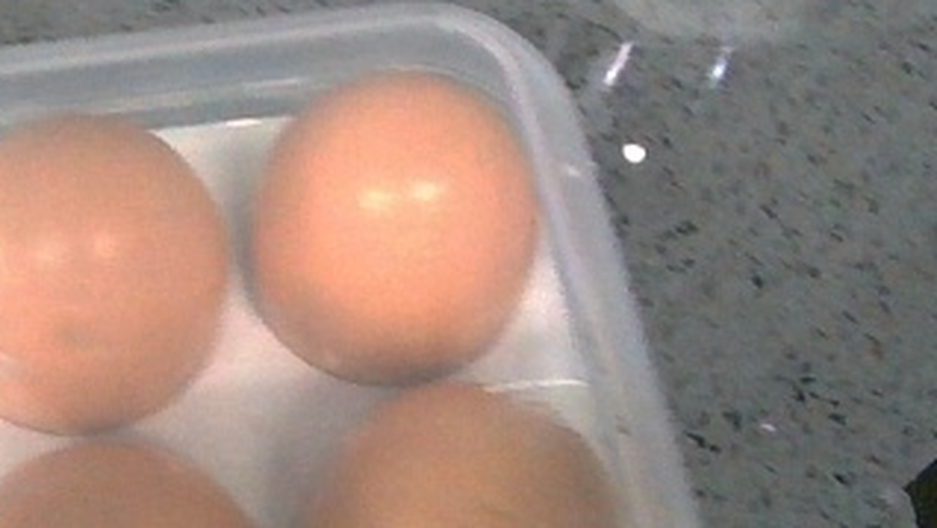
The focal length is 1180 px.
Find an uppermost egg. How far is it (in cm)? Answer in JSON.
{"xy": [396, 202], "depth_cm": 15.2}
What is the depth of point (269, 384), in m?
0.162
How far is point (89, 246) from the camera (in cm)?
14.4
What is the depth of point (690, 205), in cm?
22.5
